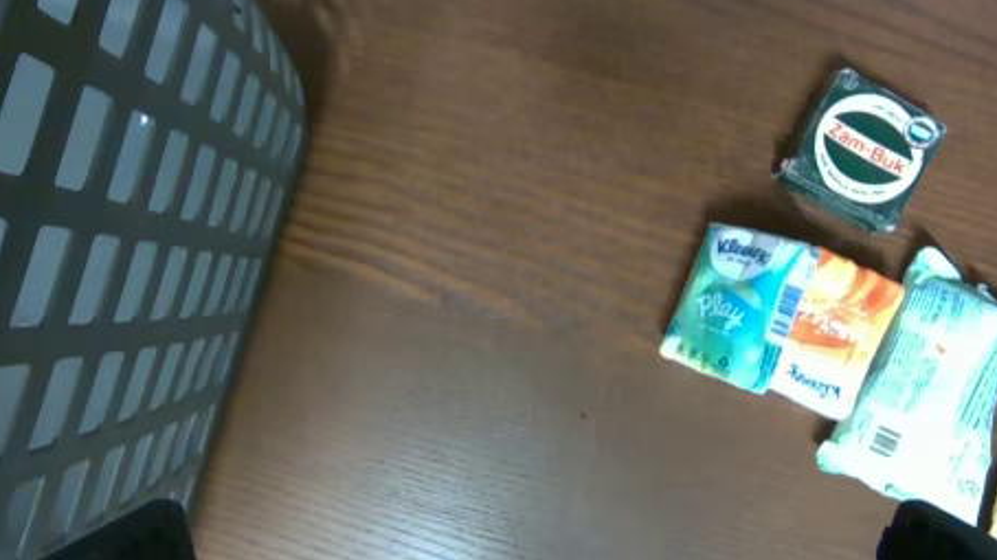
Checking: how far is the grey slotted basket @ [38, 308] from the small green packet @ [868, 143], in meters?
Estimated: 0.356 m.
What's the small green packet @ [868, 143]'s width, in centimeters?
6.2 cm, roughly.
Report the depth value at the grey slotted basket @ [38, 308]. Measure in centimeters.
Roughly 18.6 cm from the viewpoint.
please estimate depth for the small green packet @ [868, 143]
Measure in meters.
Roughly 0.360 m from the viewpoint.
